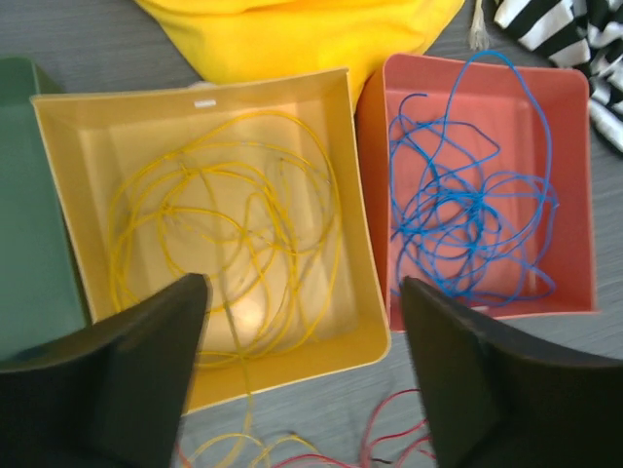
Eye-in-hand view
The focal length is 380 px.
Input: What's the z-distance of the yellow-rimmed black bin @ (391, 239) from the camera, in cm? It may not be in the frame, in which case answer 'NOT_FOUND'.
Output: NOT_FOUND
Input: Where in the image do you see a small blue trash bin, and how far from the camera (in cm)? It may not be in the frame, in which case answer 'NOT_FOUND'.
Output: NOT_FOUND
Input: How far away from the viewer does the red bin @ (574, 195) sit, in cm? It may not be in the frame, in which case answer 'NOT_FOUND'.
Output: 31.9 centimetres.
Input: How far away from the viewer does the yellow bin @ (370, 323) sit, in cm? It may not be in the frame, in which case answer 'NOT_FOUND'.
Output: 29.1 centimetres.
